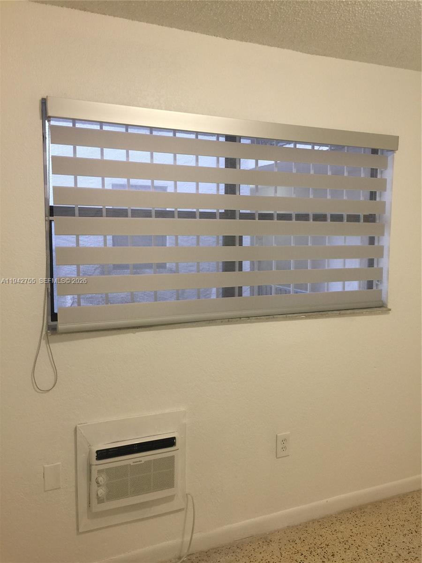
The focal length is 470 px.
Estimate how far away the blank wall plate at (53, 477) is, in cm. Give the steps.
Edges: (52, 463), (52, 490)
Physical size ≈ 11.5 cm
Size in the image = 490 - 463 = 27 px
Distance from the camera = focal length · physical size / size in the image = 470 · 11.5 / 27 = 200.2 cm
